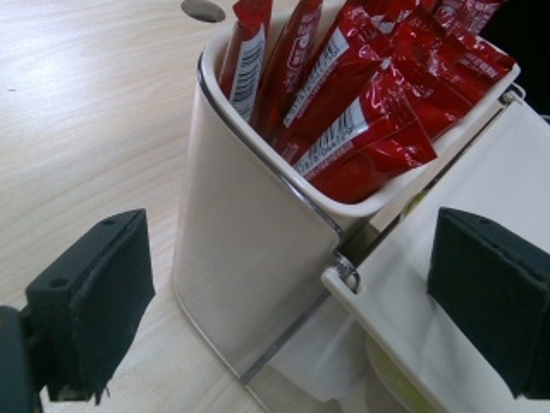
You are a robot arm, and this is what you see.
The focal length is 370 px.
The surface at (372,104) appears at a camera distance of 9.6 cm.
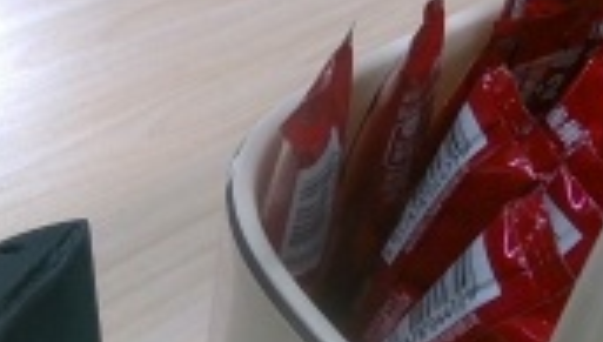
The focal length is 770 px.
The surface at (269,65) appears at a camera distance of 38.5 cm.
